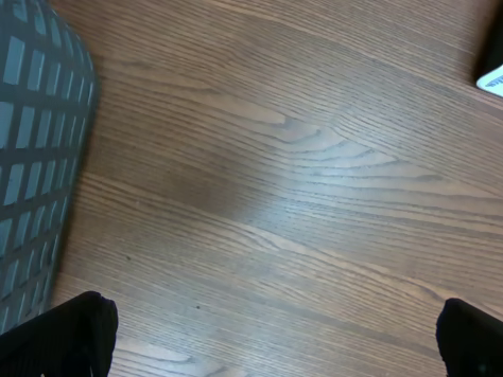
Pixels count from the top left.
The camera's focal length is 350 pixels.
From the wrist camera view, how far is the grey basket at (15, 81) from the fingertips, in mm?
Looks like 193 millimeters.
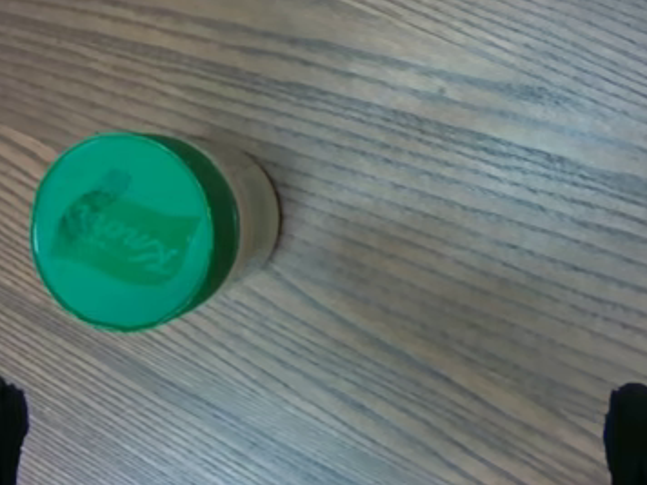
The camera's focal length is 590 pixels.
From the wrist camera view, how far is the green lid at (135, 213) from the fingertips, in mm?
Looks like 116 millimeters.
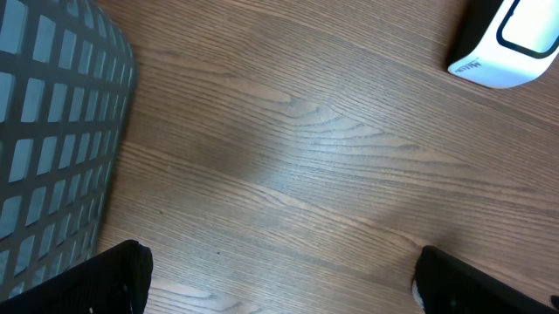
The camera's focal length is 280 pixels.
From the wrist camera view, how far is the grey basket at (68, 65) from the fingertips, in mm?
Looks like 193 millimeters.
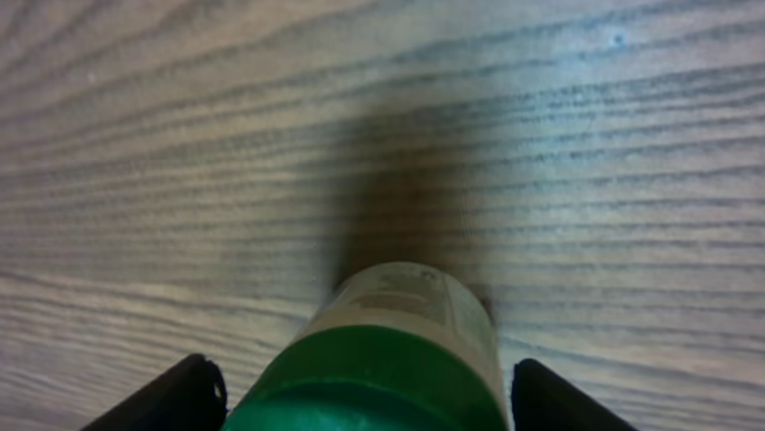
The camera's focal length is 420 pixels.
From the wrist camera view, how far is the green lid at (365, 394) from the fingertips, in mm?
Looks like 24 millimeters.
